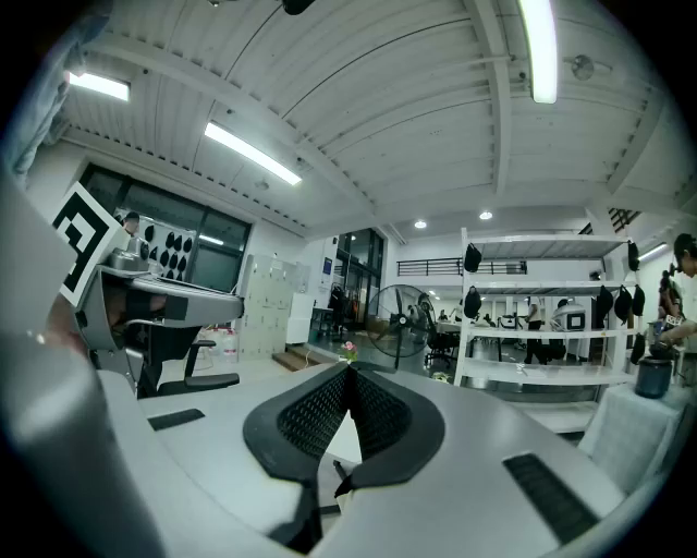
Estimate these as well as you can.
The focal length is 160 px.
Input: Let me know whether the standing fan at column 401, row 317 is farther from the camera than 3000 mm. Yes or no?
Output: No
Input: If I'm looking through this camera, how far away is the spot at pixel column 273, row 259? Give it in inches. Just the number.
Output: 111.3
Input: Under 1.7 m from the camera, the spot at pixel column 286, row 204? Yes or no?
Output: No
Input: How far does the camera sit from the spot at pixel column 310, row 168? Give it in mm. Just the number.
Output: 1965
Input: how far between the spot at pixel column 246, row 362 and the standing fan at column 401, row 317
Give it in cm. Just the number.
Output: 249.1
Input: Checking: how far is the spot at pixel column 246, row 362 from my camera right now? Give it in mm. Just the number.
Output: 2281
